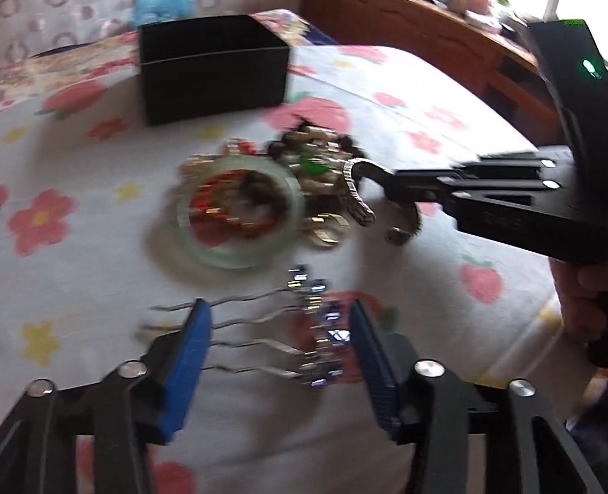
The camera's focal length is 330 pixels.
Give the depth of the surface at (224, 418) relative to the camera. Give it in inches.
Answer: 4.9 inches.
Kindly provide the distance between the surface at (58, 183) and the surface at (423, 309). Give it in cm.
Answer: 25.7 centimeters.
